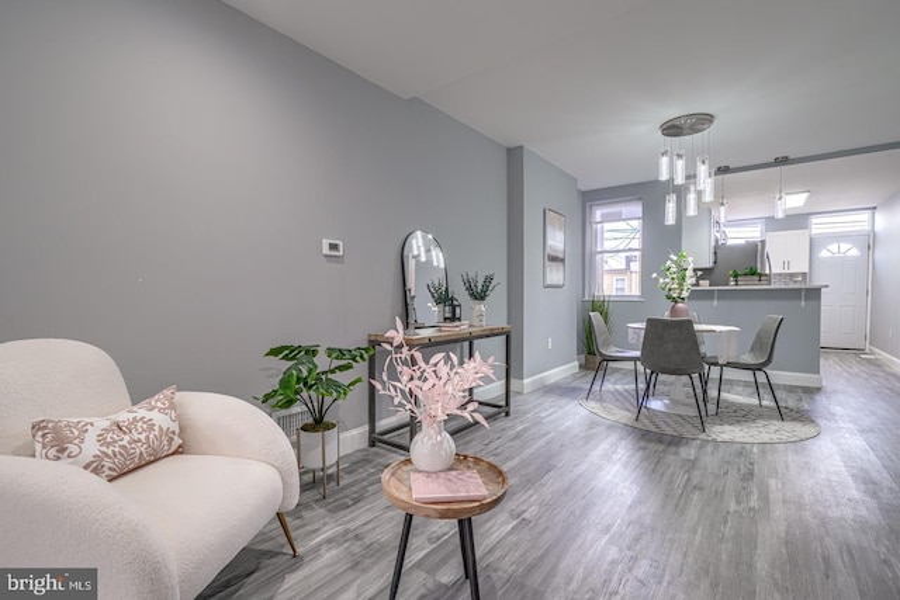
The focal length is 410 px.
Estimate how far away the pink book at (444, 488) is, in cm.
119.5
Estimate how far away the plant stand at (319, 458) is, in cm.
213.9
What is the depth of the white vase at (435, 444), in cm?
129.7
